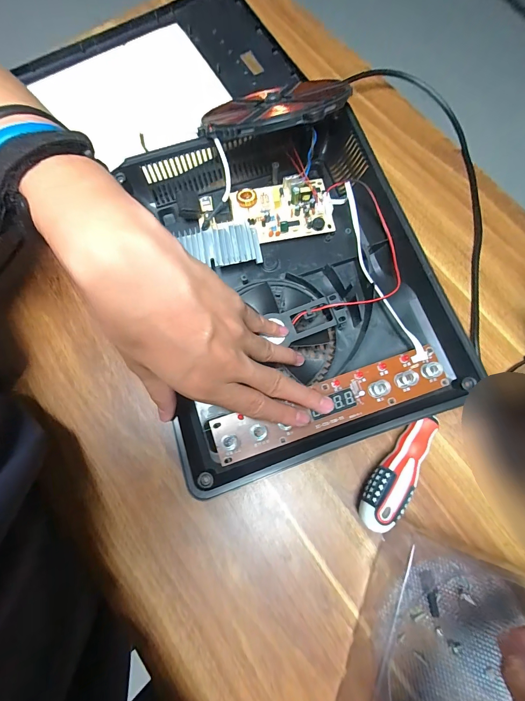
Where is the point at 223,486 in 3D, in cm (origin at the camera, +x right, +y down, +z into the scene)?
(-3.2, 11.1, 25.4)

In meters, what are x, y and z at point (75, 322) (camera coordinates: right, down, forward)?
(-0.206, -0.031, 0.342)

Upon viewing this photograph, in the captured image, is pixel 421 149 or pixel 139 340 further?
pixel 421 149

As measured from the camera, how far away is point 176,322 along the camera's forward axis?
0.18 metres

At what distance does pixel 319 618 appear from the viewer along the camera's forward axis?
0.28 meters

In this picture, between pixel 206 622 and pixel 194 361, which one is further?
pixel 206 622

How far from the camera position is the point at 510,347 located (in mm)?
332

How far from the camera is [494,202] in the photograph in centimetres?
36.7

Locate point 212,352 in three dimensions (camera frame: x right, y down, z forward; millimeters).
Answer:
(-32, 2, 199)

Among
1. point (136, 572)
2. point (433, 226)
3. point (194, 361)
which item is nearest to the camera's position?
point (194, 361)

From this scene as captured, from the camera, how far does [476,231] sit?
1.179 ft

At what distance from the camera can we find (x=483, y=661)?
267 mm

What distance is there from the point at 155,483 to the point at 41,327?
0.694 feet

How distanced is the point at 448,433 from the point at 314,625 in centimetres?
21.5

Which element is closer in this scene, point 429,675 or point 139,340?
point 139,340

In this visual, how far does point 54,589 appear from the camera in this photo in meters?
0.23

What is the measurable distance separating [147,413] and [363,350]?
227 mm

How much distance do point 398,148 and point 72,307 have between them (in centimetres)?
43.0

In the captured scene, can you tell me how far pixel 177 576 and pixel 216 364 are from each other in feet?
0.71

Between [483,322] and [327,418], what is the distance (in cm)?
21.9

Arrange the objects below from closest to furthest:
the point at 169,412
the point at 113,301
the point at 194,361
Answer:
1. the point at 113,301
2. the point at 194,361
3. the point at 169,412

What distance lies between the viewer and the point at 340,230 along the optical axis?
34.4cm

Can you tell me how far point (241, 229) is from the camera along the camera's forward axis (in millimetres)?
327
